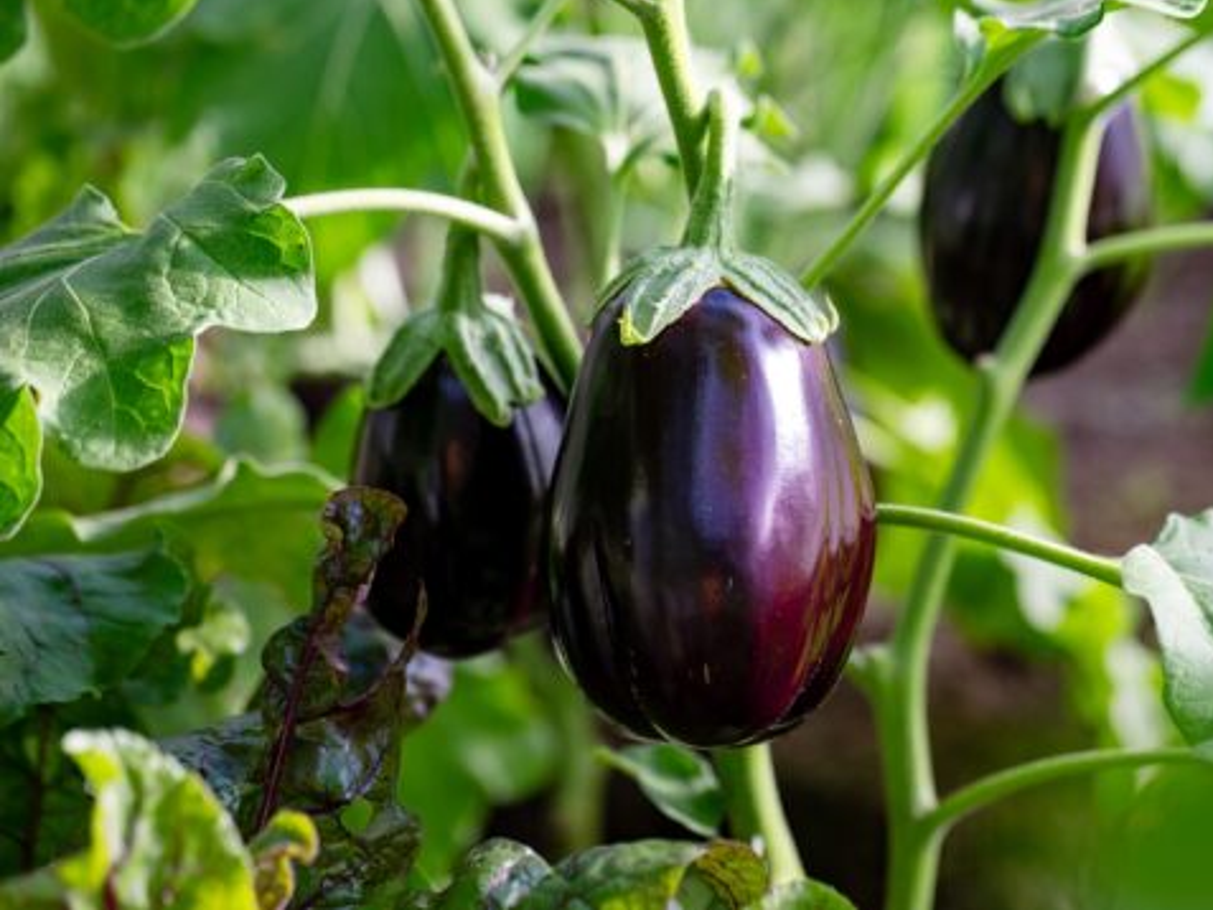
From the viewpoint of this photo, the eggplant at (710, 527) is 83 centimeters away.
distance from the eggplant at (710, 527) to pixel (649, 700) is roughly 6 centimeters
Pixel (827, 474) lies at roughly 85 centimeters from the camera.
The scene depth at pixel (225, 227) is 87 centimeters.
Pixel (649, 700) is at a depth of 85 centimeters.
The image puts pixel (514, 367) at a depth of 96 centimeters.
